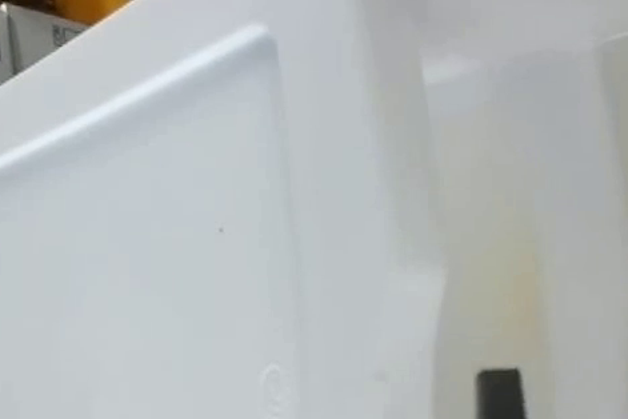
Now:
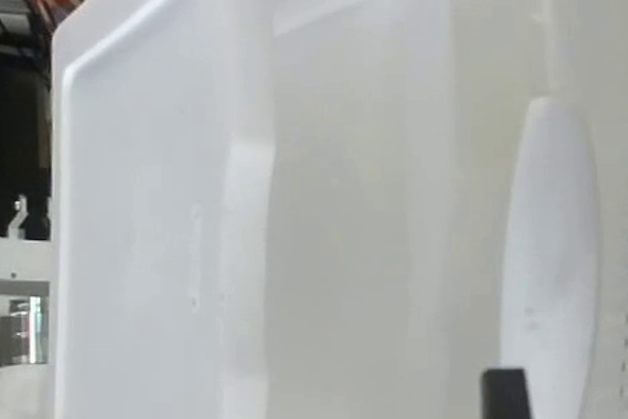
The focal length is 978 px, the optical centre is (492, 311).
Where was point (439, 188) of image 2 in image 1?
[606, 322]
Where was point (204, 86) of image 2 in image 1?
[304, 190]
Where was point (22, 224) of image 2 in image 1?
out of view
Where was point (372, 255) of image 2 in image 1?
out of view
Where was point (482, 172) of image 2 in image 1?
out of view
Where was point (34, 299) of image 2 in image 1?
out of view
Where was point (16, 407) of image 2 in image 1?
out of view
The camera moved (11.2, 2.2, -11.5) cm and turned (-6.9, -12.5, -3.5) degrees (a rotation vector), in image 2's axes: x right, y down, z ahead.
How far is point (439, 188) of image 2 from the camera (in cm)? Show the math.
Same point in image 1: (606, 322)
Lens distortion: small
Corrected for the turn = (606, 322) rotated by (6.9, 12.5, 3.5) degrees = (836, 215)
Shift in x = 836 - 439 = 397 px
Pixels from centre = 836 - 492 = 344 px
Depth = (focal length * move right - pixels from centre * move ahead) / shift = (978 * 11.2 - 344 * (-11.5)) / 397 = (10953.6 - (-3956)) / 397 = 14909.6 / 397 = 37.6 cm
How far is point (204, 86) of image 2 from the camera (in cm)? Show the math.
Same point in image 1: (304, 190)
Lens distortion: small
Corrected for the turn = (304, 190) rotated by (6.9, 12.5, 3.5) degrees = (529, 66)
Shift in x = 529 - 204 = 325 px
Pixels from centre = 529 - 492 = 37 px
Depth = (focal length * move right - pixels from centre * move ahead) / shift = (978 * 11.2 - 37 * (-11.5)) / 325 = (10953.6 - (-425.5)) / 325 = 11379.1 / 325 = 35.0 cm
